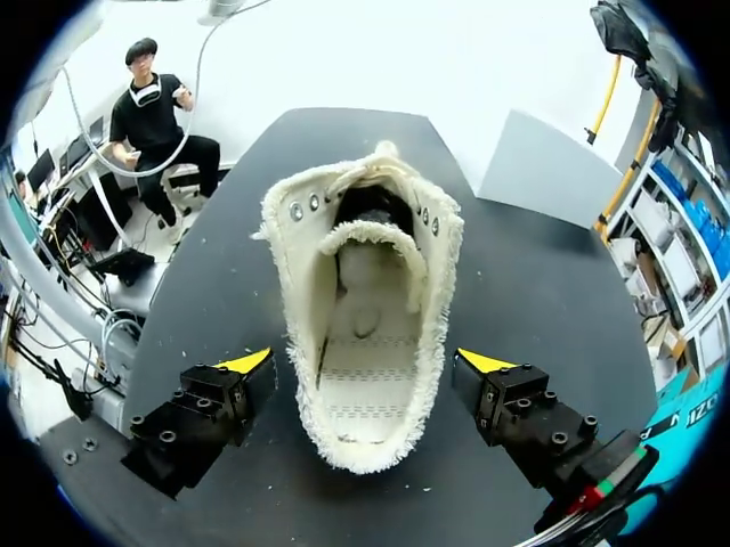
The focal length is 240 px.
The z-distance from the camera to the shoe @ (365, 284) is 0.183 m.
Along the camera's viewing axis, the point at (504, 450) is 0.116 m out.
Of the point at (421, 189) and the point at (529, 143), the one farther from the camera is the point at (529, 143).
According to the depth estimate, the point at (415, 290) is 0.135 m from the camera.
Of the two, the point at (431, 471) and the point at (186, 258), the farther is the point at (186, 258).
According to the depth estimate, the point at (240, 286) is 0.184 m from the camera.
